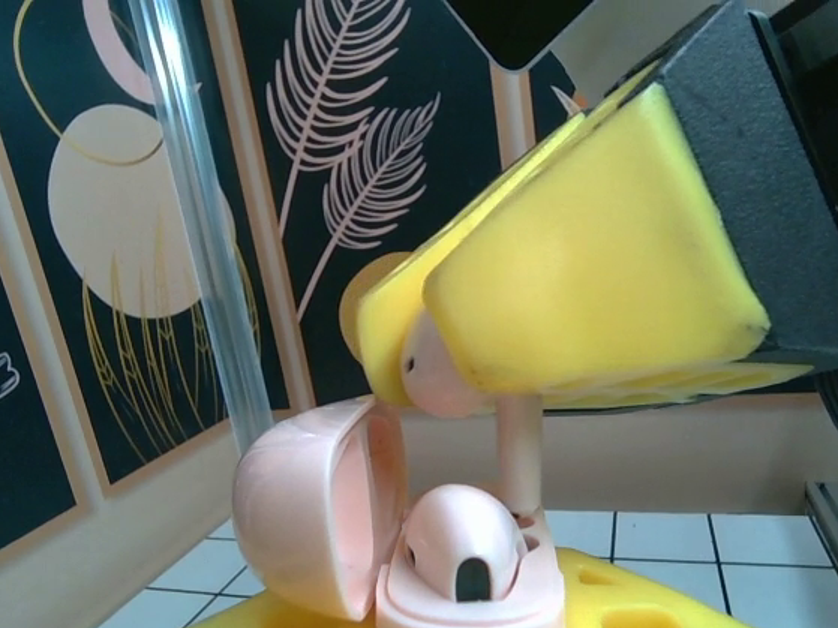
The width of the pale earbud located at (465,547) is 0.013 m.
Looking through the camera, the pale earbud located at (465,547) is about 0.059 m away.
